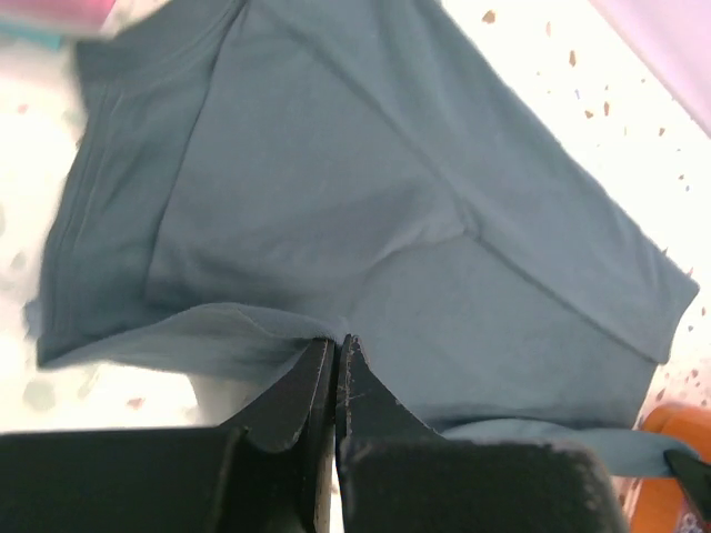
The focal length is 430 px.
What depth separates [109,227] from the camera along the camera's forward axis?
23.5 cm

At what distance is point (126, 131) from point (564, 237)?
385 mm

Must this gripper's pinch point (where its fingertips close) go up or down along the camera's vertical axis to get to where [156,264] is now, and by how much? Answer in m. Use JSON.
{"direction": "up", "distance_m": 0.027}

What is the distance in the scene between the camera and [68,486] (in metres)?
0.031

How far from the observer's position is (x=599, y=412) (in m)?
0.493

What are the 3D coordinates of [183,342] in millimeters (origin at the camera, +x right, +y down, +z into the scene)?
(-87, 35, 210)

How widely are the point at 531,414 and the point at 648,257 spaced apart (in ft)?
0.807

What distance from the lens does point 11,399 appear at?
8.73 inches

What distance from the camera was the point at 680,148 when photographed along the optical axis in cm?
52.0

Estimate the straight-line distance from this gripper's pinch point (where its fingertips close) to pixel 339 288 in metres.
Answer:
0.162

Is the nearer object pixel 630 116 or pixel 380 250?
pixel 380 250

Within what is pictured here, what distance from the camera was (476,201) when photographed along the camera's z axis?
1.195ft

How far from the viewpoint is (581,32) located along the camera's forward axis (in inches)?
16.11

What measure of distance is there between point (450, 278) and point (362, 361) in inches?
10.12

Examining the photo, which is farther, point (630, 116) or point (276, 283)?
point (630, 116)

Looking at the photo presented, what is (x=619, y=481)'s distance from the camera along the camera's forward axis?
1.730 ft

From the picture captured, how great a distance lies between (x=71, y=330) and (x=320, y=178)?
0.171 meters

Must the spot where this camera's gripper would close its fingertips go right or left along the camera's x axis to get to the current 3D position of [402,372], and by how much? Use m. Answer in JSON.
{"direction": "right", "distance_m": 0.040}

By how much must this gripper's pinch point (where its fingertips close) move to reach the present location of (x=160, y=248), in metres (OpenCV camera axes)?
(-0.109, -0.037, 0.101)

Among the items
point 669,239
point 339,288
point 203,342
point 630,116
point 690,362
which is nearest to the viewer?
point 203,342

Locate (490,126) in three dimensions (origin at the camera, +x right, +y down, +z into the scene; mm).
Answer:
(108, -121, 363)

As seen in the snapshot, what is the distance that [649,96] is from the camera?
47.6 centimetres

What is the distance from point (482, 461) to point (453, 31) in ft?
1.208

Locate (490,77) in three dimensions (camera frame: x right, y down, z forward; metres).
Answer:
(0.106, -0.161, 0.358)

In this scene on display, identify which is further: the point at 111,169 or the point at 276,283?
the point at 276,283

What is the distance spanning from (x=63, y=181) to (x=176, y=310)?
90mm

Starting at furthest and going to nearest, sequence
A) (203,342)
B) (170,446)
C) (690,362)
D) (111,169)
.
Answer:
(690,362)
(111,169)
(203,342)
(170,446)
